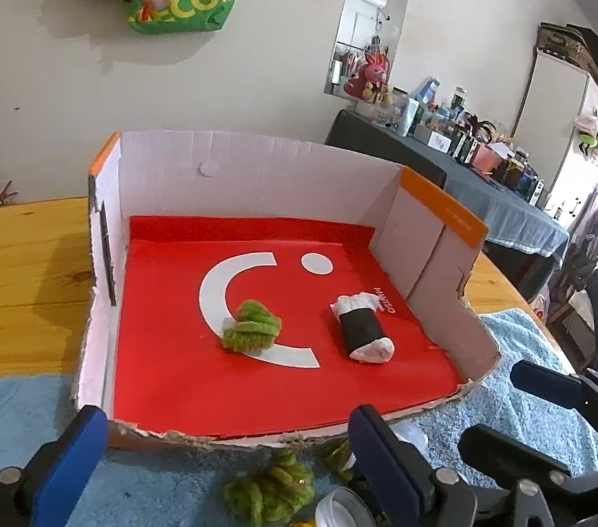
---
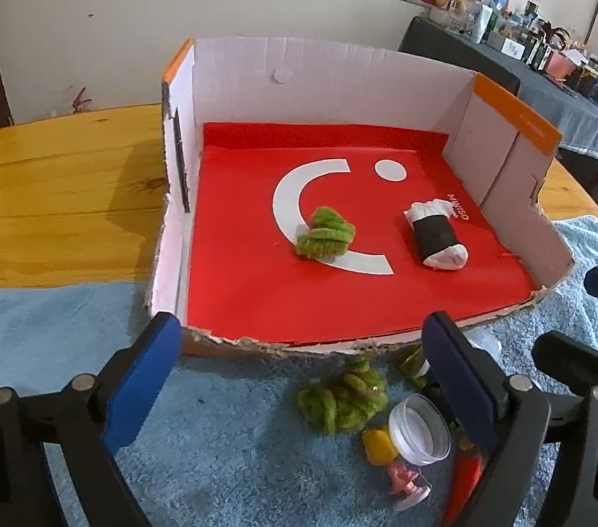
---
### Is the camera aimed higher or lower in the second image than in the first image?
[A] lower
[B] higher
[A] lower

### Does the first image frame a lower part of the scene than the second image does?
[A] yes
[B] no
[B] no

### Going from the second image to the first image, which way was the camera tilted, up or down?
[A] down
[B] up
[B] up

